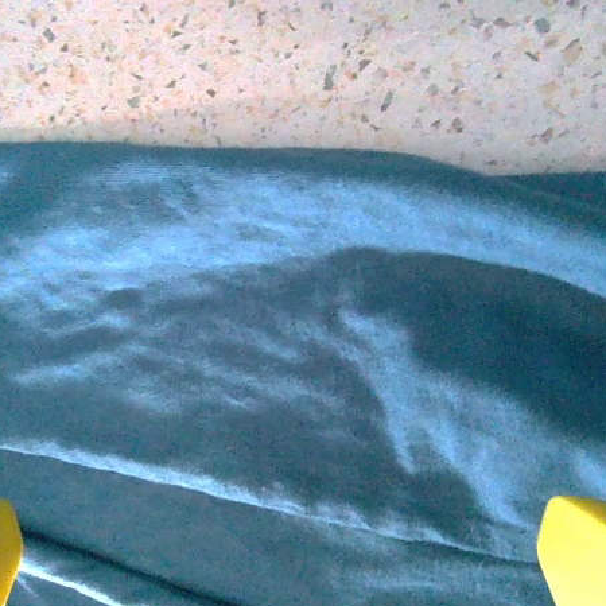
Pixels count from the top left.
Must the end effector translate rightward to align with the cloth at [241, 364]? No.
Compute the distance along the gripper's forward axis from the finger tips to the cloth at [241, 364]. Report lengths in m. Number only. 0.070
